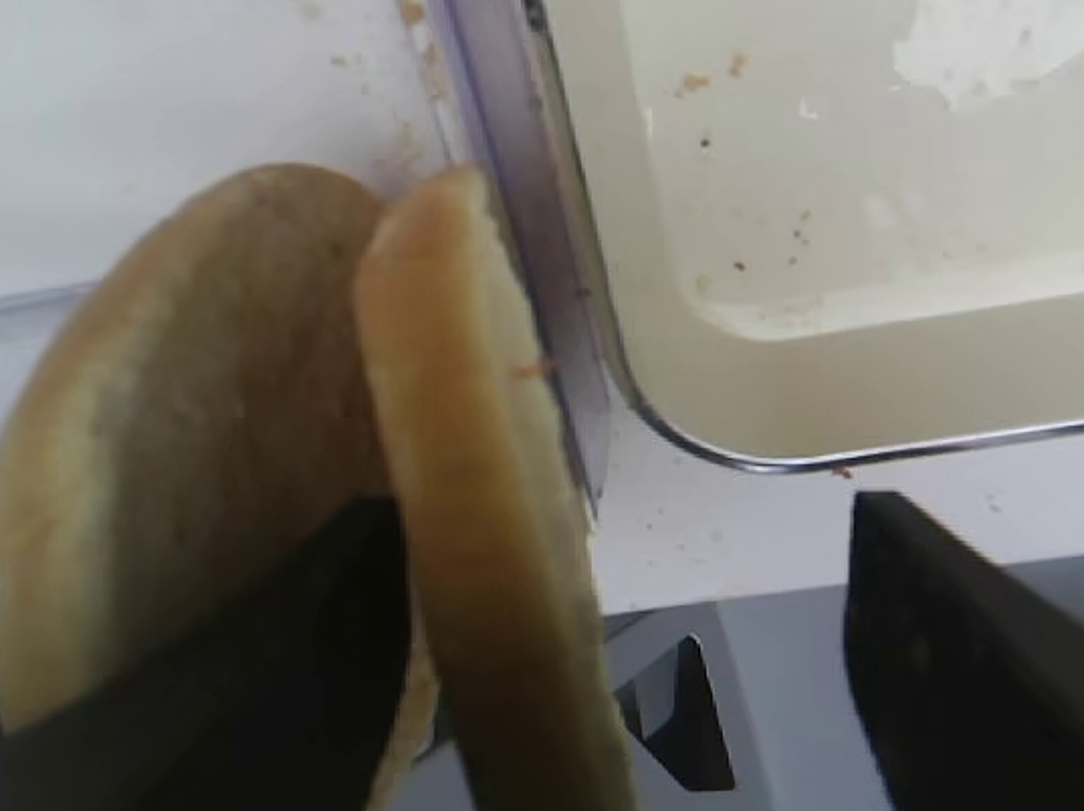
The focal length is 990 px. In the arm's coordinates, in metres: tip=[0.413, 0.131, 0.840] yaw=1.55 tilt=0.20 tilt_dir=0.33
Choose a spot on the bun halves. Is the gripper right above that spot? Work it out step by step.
Bun halves: at (465, 547)
Where the gripper would land: (630, 566)
Offset right in the picture ≈ -0.017 m
Offset up in the picture ≈ 0.027 m
Picture right, in the arm's axes = (cos(yaw), sin(yaw)) = (cos(1.55), sin(1.55)) = (0.021, 1.000)
Picture up, in the arm's axes = (-sin(yaw), cos(yaw)) = (-1.000, 0.021)
Move = offset right · picture right + offset up · picture up = -0.017 · (0.021, 1.000) + 0.027 · (-1.000, 0.021) = (-0.027, -0.016) m
Target = tip + move = (0.413, 0.131) + (-0.027, -0.016) = (0.386, 0.115) m
Length of the move = √((-0.027)² + (-0.016)²) = 0.031 m
Lined up (within 0.02 m)? 0.031 ≥ 0.02, so no
